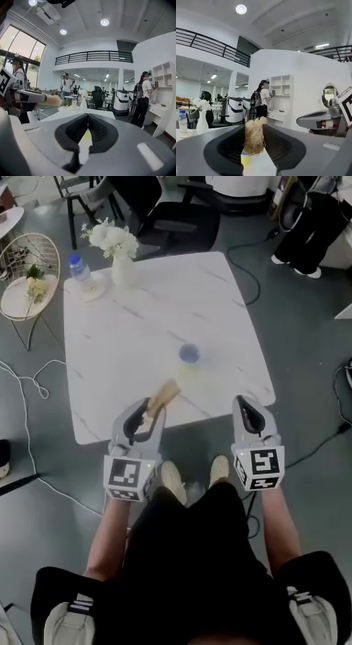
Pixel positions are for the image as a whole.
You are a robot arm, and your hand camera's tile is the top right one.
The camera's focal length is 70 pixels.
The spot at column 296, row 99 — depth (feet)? 6.9
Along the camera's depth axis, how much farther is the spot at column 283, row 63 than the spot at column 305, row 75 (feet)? 1.7
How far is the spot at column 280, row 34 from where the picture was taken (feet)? 16.6
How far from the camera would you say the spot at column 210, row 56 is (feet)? 7.4
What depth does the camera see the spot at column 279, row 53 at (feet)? 9.1
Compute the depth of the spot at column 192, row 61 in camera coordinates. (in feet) 6.9
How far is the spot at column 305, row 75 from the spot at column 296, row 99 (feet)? 2.6
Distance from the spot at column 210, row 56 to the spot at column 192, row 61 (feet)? 3.5
